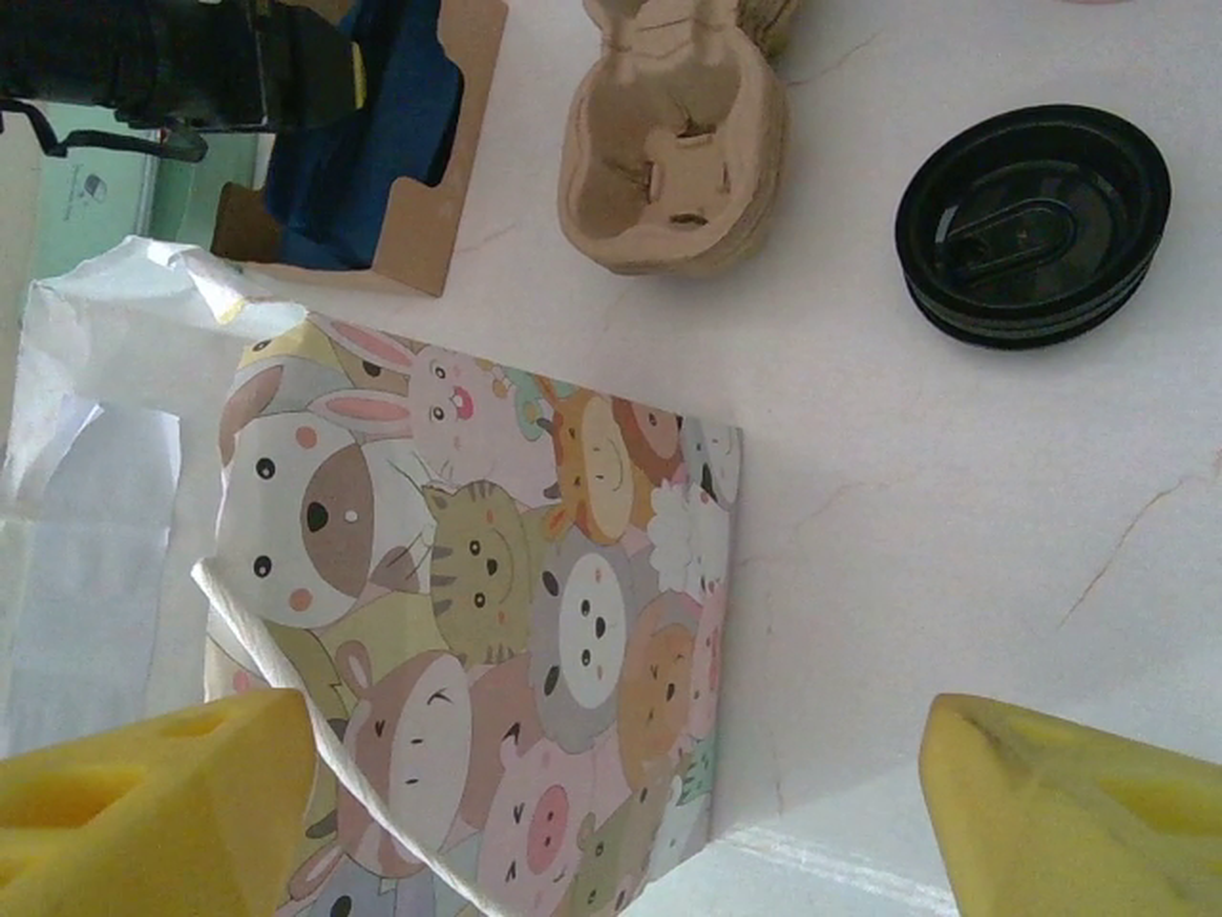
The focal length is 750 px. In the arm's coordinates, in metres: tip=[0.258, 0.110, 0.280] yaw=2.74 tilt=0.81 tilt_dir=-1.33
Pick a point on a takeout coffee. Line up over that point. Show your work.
Takeout coffee: pixel (1032, 220)
Spot straight below the gripper: (949, 617)
Gap right in the image: about 0.044 m
Gap up in the image: about 0.155 m
Image right, in the arm's axes = (cos(yaw), sin(yaw)) = (cos(2.74), sin(2.74)) = (-0.920, 0.391)
Image up, in the arm's axes = (-sin(yaw), cos(yaw)) = (-0.391, -0.920)
Move = gap right * image right + gap up * image up = 0.044 * (-0.920, 0.391) + 0.155 * (-0.391, -0.920) = (-0.101, -0.125) m
Target = tip + move = (0.258, 0.110) + (-0.101, -0.125) = (0.157, -0.015) m
Distance to move = sqrt((-0.101)^2 + (-0.125)^2) = 0.161 m
Lined up to begin with (within 0.02 m)? 0.161 >= 0.02, so no
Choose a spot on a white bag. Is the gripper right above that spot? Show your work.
White bag: pixel (497, 631)
Spot straight below the gripper: (949, 617)
Gap right in the image: about -0.093 m
Gap up in the image: about 0.002 m
Image right, in the arm's axes = (cos(yaw), sin(yaw)) = (cos(2.74), sin(2.74)) = (-0.920, 0.391)
Image up, in the arm's axes = (-sin(yaw), cos(yaw)) = (-0.391, -0.920)
Move = gap right * image right + gap up * image up = -0.093 * (-0.920, 0.391) + 0.002 * (-0.391, -0.920) = (0.085, -0.038) m
Target = tip + move = (0.258, 0.110) + (0.085, -0.038) = (0.343, 0.072) m
Distance to move = sqrt(0.085^2 + (-0.038)^2) = 0.093 m
Lined up (within 0.02 m)? 0.093 >= 0.02, so no
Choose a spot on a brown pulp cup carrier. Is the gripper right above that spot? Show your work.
Brown pulp cup carrier: pixel (671, 136)
Spot straight below the gripper: (949, 617)
Gap right in the image: about -0.112 m
Gap up in the image: about 0.237 m
Image right, in the arm's axes = (cos(yaw), sin(yaw)) = (cos(2.74), sin(2.74)) = (-0.920, 0.391)
Image up, in the arm's axes = (-sin(yaw), cos(yaw)) = (-0.391, -0.920)
Move = gap right * image right + gap up * image up = -0.112 * (-0.920, 0.391) + 0.237 * (-0.391, -0.920) = (0.010, -0.262) m
Target = tip + move = (0.258, 0.110) + (0.010, -0.262) = (0.268, -0.152) m
Distance to move = sqrt(0.010^2 + (-0.262)^2) = 0.262 m
Lined up (within 0.02 m)? 0.262 >= 0.02, so no
